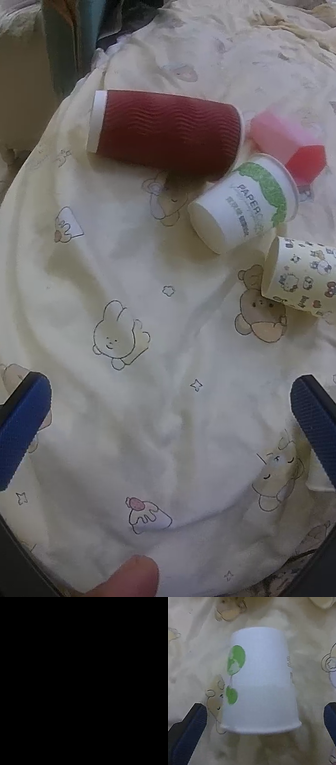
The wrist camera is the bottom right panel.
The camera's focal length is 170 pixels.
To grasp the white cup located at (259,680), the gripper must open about 5 centimeters.
